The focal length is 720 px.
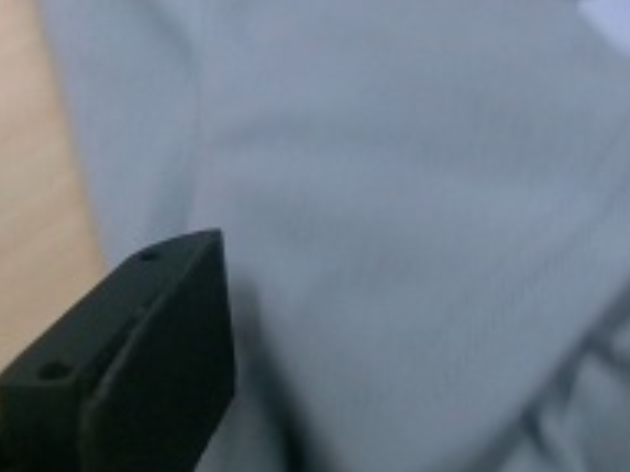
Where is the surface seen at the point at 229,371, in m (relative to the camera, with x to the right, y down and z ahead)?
(-0.011, 0.018, 0.097)

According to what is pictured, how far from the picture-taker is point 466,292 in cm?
10.0

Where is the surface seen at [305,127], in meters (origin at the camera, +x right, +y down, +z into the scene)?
(-0.001, -0.020, 0.132)

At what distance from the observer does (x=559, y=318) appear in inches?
3.77

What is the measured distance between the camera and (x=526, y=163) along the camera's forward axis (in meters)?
0.121

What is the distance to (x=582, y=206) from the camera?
0.111 metres

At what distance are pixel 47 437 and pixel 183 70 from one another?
0.129 meters

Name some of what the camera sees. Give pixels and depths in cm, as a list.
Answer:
- folded cloth (440,239): 10.8 cm

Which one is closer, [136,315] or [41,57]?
[136,315]

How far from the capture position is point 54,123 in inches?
7.40

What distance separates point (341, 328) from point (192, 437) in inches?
0.96

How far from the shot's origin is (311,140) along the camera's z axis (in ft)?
0.423

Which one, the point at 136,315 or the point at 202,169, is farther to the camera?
the point at 202,169

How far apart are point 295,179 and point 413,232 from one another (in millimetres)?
23

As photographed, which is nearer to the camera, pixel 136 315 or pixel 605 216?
pixel 136 315

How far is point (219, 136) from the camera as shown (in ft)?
0.449

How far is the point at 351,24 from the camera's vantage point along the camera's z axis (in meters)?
0.175

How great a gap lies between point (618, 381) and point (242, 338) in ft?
0.174
